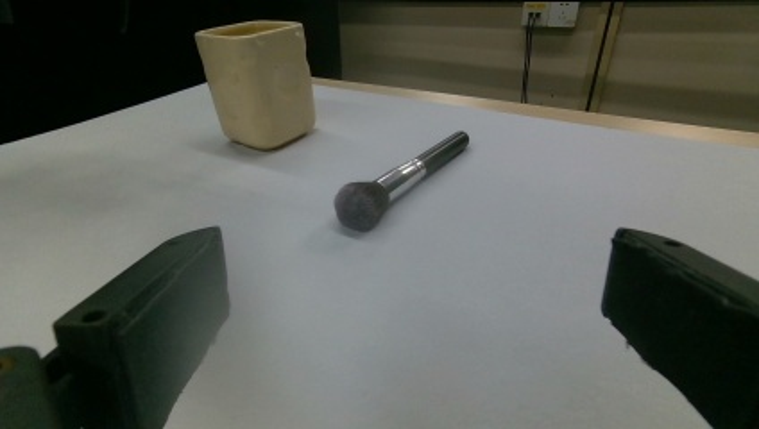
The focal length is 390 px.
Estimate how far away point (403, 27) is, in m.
1.56
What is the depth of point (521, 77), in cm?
141.9
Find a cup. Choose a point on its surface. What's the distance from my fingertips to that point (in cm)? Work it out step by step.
Where the fingertips would meet: at (409, 236), depth: about 11.2 cm
Cup: at (260, 84), depth: about 35.1 cm
Forward = object depth - fingertip depth = 35.1 - 11.2 = 23.9 cm
Right of the fingertips: about -11.6 cm
Down from the fingertips: about -12.3 cm
Straight-line distance = sqrt(forward^2 + right^2 + down^2) = sqrt(23.9^2 + (-11.6)^2 + (-12.3)^2) = 29.3 cm
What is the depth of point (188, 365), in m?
0.07
